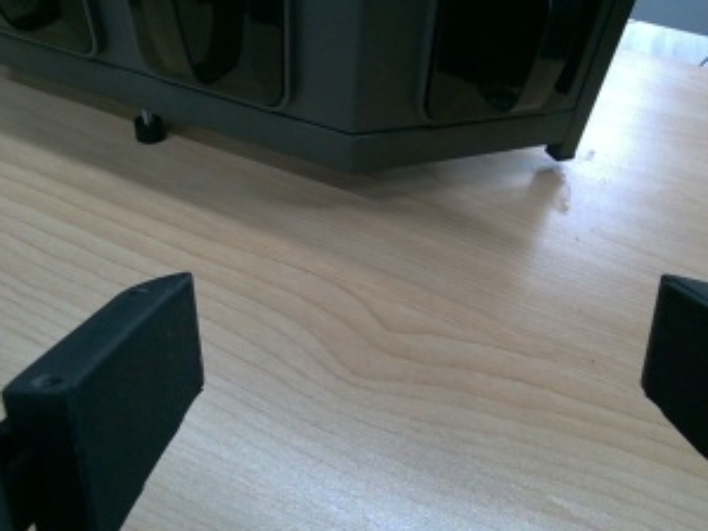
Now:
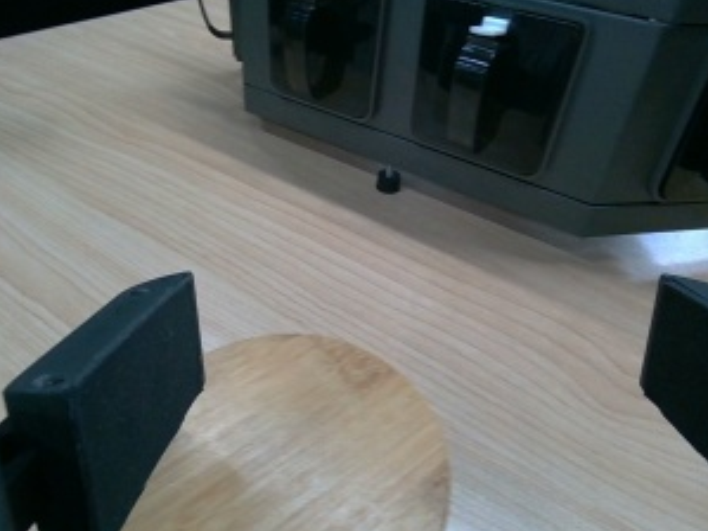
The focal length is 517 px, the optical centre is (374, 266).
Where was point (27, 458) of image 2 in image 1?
on the gripper
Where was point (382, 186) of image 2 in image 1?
[140, 135]
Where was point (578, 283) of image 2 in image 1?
[356, 227]
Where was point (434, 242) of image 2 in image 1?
[192, 197]
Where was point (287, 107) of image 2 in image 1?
[13, 47]
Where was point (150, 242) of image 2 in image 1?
out of view
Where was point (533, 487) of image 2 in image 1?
[240, 487]
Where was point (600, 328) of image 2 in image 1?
[369, 278]
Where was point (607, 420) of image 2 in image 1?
[352, 389]
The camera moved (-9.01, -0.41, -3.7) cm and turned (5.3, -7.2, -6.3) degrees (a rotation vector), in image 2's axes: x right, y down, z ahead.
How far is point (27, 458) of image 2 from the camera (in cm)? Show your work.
In image 1: it moves with the camera, so can't triangulate
Depth by eye ≈ 6.0 cm
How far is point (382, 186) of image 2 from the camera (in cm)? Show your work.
In image 1: (140, 135)
Lens distortion: small
Corrected for the turn = (140, 135) rotated by (-5.3, 7.2, 6.3) degrees = (230, 170)
Disparity in x = 230 - 382 = -152 px
Pixels from centre = 230 - 374 = -144 px
Depth = (focal length · move right - pixels from centre · move ahead) / disparity = (517 · (-9.01) - (-144) · (-3.7)) / (-152) = (-4658.17 - 532.8) / (-152) = -5190.97 / (-152) = 34.2 cm
